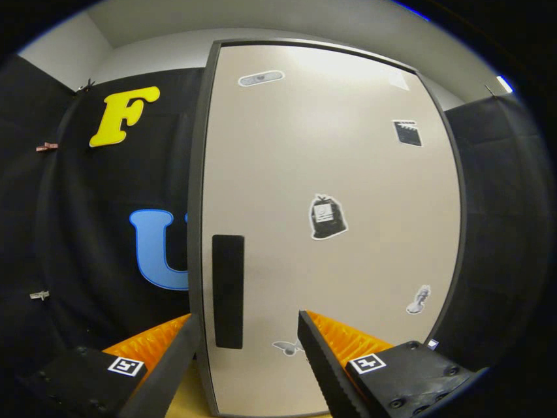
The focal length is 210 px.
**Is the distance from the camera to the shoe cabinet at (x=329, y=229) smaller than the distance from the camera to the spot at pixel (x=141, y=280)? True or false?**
True.

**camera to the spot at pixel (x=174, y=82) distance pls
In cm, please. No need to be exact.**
Around 64 centimeters.

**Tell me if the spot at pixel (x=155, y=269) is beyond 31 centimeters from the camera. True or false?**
True.

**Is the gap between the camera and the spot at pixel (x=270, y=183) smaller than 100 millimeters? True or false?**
False.

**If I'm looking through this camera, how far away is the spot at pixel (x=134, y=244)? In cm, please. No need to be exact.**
Around 59 centimeters.

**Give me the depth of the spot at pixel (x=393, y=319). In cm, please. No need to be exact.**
Around 22 centimeters.

